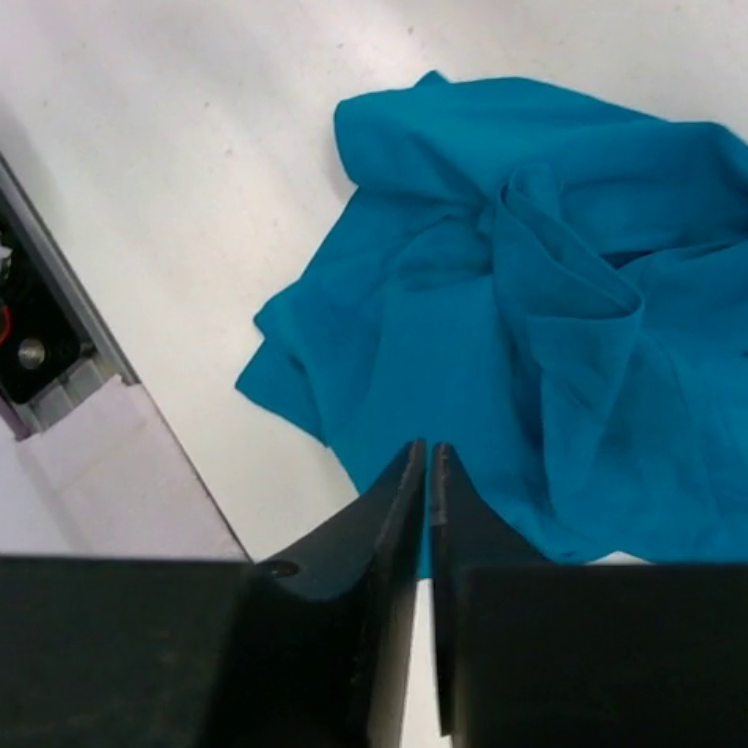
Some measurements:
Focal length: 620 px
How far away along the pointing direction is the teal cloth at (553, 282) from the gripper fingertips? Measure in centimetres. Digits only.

12.7

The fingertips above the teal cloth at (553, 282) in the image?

no

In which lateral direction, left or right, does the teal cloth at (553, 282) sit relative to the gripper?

right

